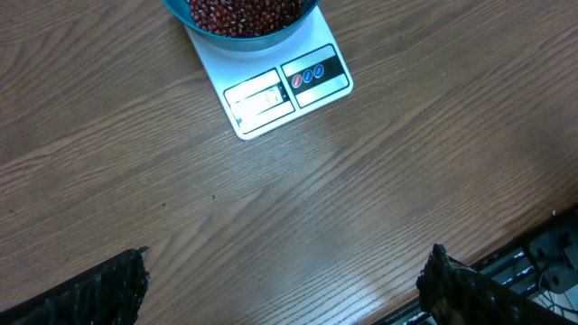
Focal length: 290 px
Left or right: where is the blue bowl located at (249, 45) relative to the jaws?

left

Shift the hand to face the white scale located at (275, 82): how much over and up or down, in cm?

left 1.6, up 0.7

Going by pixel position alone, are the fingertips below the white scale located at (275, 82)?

yes

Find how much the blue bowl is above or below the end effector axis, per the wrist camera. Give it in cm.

up 5.0

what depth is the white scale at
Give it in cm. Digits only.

34.0

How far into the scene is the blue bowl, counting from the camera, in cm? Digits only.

28.5

